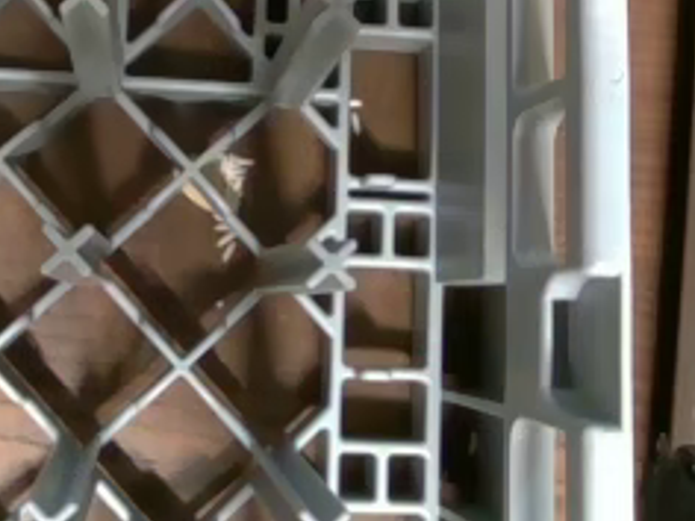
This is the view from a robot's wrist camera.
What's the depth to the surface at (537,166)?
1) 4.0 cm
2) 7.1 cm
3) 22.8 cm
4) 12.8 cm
3) 22.8 cm
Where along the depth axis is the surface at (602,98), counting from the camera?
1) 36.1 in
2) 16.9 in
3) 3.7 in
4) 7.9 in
4) 7.9 in
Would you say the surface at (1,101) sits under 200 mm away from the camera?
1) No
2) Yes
1) No
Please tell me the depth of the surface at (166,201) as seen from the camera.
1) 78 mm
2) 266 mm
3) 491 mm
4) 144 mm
2) 266 mm
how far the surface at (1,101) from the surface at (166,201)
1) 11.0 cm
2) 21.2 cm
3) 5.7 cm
3) 5.7 cm
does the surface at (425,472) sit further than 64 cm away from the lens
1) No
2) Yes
1) No
